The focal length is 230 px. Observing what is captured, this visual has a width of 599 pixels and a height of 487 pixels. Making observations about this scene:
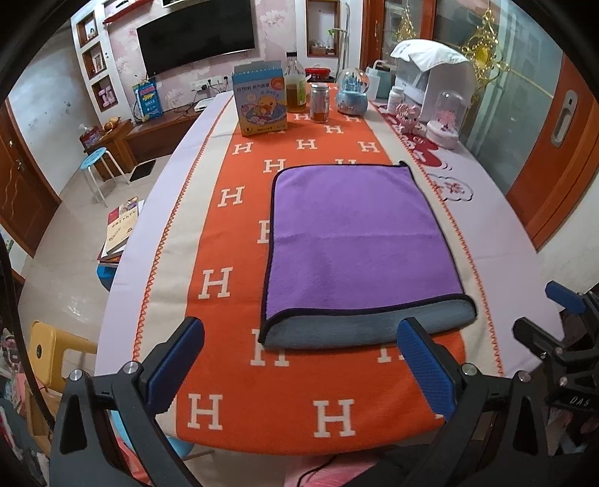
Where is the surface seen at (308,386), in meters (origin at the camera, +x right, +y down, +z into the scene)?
(0.012, 0.151, 0.233)

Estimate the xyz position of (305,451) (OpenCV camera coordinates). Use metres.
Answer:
(0.008, 0.221, 0.186)

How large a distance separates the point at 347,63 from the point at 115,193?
2491mm

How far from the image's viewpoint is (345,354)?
0.25m

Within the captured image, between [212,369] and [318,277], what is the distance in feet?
0.60

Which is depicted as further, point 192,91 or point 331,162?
point 192,91

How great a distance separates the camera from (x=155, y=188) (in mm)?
443

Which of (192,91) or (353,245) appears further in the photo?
(192,91)

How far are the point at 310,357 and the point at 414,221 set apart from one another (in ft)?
0.91

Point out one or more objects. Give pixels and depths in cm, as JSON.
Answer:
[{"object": "snow globe", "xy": [352, 94], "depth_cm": 55.2}, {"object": "jar", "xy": [319, 103], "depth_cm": 52.1}, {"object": "white appliance", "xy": [431, 82], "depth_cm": 46.9}, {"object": "purple towel", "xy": [356, 240], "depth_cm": 33.8}, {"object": "bottle", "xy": [296, 88], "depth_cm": 55.2}, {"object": "blue duck box", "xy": [260, 99], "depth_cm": 46.2}]

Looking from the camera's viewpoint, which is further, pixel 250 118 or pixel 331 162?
pixel 250 118

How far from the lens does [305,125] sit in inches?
22.27

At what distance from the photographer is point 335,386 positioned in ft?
0.76

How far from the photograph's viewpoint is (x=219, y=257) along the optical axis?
334 mm

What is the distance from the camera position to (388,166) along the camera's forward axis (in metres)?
0.44

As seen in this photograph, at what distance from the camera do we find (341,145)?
0.50 m

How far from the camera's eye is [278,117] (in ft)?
1.69

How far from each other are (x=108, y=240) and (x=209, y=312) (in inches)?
25.39
